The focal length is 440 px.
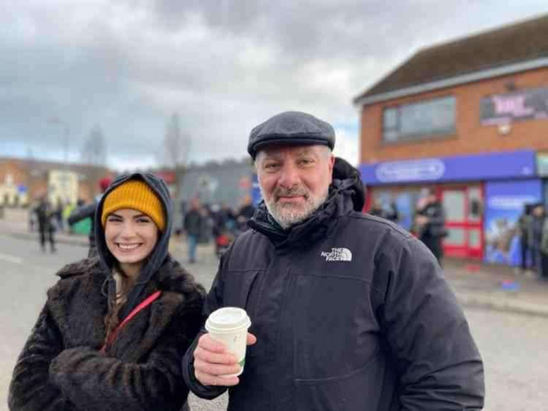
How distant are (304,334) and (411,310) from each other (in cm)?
36

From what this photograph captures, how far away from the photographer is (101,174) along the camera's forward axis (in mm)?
51750

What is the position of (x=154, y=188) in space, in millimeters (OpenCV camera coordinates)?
(-535, -75, 1990)

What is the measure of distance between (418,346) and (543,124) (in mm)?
13579

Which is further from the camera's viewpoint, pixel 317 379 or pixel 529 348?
pixel 529 348

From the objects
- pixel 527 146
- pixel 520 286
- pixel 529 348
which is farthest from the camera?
pixel 527 146

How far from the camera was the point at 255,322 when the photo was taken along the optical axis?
5.16ft

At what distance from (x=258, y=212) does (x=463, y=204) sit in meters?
14.1

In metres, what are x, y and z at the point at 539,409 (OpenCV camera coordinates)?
(2.24, 1.72, 3.74)

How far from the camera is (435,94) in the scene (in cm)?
1516

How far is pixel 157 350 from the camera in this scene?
69.5 inches

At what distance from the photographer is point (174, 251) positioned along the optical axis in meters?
15.2

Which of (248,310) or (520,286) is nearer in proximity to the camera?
(248,310)

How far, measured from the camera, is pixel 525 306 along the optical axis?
7602 mm

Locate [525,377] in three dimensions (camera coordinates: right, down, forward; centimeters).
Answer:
(252, 173, 444)

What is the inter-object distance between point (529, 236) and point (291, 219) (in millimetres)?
11356

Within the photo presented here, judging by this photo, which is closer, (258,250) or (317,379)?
(317,379)

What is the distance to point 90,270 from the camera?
6.61 feet

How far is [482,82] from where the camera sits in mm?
13961

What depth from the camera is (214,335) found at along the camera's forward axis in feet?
4.49

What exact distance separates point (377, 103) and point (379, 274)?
16.5 meters

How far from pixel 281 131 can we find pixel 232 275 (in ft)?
1.99

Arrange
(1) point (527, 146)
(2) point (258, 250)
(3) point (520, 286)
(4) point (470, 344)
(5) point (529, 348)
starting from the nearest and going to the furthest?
(4) point (470, 344) → (2) point (258, 250) → (5) point (529, 348) → (3) point (520, 286) → (1) point (527, 146)
